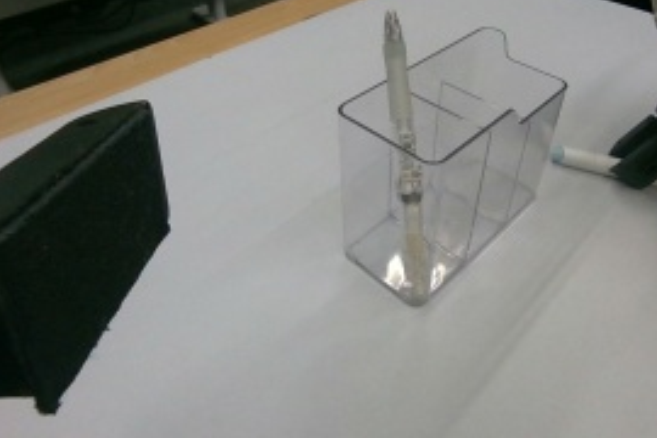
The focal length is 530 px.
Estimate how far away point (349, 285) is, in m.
0.296
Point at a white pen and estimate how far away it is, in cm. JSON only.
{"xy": [587, 161], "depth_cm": 36.8}
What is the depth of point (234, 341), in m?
0.269
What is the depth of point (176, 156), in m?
0.384
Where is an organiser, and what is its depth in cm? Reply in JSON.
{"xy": [465, 191], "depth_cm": 25.4}
